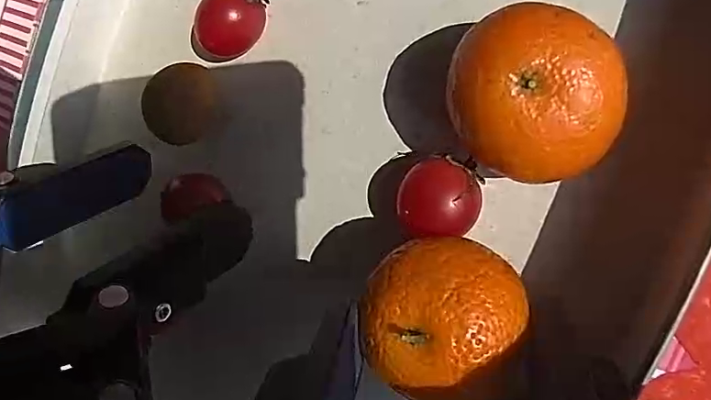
I'd like the distance from the camera to the small orange at [441, 309]. Report lengths in centimetres. Digits only. 10.6
what depth is the red tomato at [232, 11] at
Report lengths in centimetres. Digits only. 14.9
How much jaw opening does the small orange at [441, 309] require? Report lengths in centimetres. Digits only. 3.2
Find the distance between the small orange at [441, 309] and the red tomato at [232, 11]. Report lengths in centimetres. Digits only. 10.3
